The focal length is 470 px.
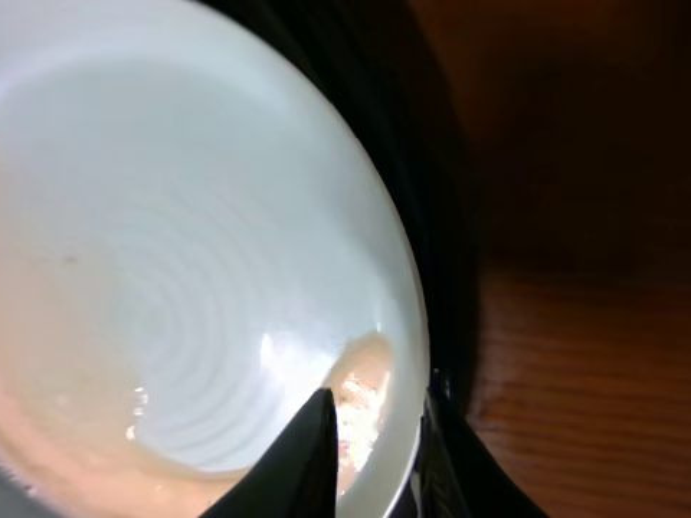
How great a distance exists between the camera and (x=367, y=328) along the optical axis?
0.459ft

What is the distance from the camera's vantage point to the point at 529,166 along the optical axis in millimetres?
123

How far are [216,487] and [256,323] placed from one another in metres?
0.061

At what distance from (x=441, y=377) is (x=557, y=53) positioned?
0.095 metres

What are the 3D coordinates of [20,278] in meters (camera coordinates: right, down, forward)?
(-0.112, 0.007, 0.167)

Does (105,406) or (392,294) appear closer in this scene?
(392,294)

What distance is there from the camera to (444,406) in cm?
8.3

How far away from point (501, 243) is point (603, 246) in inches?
1.06

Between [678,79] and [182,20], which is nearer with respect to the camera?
[678,79]

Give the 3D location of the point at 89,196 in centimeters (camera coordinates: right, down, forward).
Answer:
(-8.2, -2.0, 15.5)

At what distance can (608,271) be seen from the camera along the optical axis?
0.403 feet

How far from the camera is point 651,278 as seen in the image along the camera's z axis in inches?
4.74

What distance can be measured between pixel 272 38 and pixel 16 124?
0.091m

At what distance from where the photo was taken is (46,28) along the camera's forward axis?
0.477 ft

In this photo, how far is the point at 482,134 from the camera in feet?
0.409

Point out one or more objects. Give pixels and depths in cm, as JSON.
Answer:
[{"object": "plate", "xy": [134, 245], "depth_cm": 15.5}]

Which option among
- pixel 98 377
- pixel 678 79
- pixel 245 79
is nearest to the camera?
pixel 678 79

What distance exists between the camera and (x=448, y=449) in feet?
0.222
